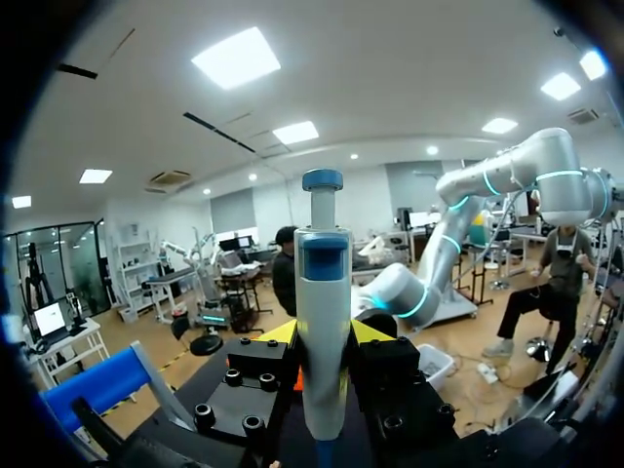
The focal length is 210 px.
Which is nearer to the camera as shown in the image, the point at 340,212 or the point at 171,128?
the point at 171,128

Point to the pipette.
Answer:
[322, 323]

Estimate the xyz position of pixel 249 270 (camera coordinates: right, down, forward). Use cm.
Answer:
(-85.1, 30.8, 230.1)

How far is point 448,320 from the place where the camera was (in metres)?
1.84

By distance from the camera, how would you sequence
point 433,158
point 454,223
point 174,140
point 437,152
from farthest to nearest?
1. point 433,158
2. point 437,152
3. point 174,140
4. point 454,223

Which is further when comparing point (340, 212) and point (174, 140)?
point (340, 212)

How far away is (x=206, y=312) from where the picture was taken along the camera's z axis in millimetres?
2389

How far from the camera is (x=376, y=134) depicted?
3242mm

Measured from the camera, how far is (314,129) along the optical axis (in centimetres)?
273.2

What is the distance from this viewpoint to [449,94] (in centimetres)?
172.5

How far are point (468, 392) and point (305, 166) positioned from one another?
473.1 centimetres

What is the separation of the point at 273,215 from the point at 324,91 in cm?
401.1

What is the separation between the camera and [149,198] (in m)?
3.62

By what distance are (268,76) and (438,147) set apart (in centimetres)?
388.0

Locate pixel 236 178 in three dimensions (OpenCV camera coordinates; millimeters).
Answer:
(-2015, -1535, 4410)

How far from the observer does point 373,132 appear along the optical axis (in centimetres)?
314.0

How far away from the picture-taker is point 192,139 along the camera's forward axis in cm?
216.7

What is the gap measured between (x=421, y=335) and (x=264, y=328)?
1.84 metres
